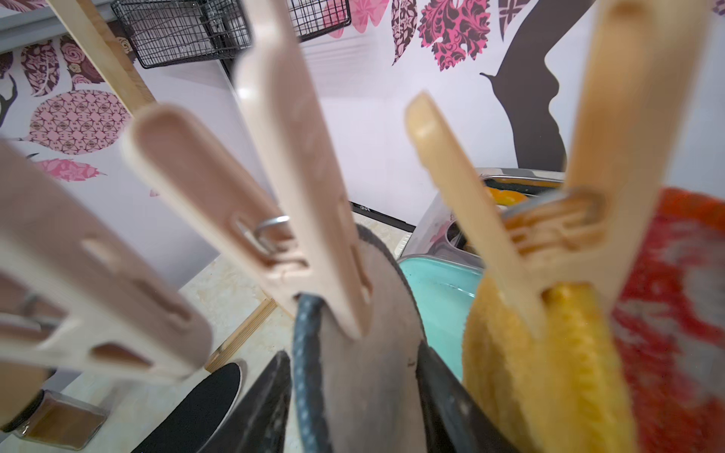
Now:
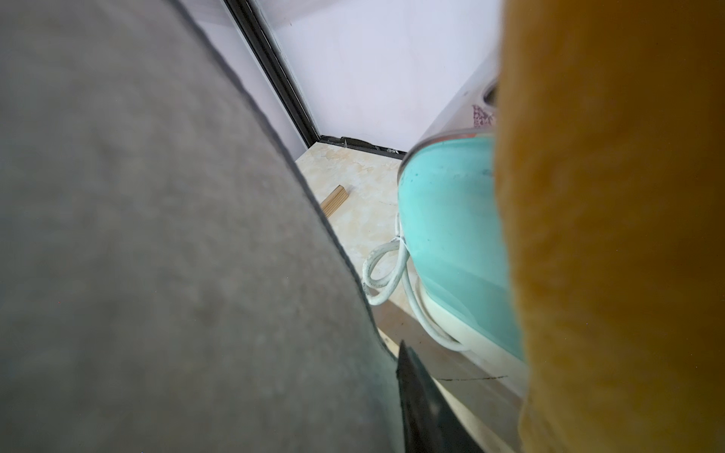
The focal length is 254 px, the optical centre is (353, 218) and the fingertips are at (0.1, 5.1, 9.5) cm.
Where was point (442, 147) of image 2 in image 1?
[425, 262]
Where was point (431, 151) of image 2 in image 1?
[419, 262]
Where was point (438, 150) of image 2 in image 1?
[423, 263]
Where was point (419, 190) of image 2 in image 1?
[414, 285]
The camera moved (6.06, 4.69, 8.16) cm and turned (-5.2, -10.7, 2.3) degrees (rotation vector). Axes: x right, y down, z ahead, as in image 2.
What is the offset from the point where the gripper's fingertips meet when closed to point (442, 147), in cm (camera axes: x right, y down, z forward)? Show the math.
Same point in image 1: (425, 262)
Lens distortion: small, but non-square pixels can throw off triangulation
Depth ≈ 12.3 cm
Right of the camera ≈ 4.3 cm
Down from the camera ≈ -3.2 cm
From the fingertips = (right, down, depth) - fingertips = (4.3, -3.2, 12.3) - (0.1, 5.1, 9.5) = (4.2, -8.3, 2.8) cm
Would closing now pinch that exact spot? no
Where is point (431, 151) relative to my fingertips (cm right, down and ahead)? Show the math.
Same point in image 1: (419, 262)
Lens distortion: small, but non-square pixels can throw off triangulation
Depth ≈ 12.9 cm
Right of the camera ≈ 3.9 cm
Down from the camera ≈ -3.2 cm
From the fingertips = (right, down, depth) - fingertips = (3.9, -3.2, 12.9) - (0.1, 5.1, 9.5) = (3.8, -8.3, 3.4) cm
Would closing now pinch that exact spot? no
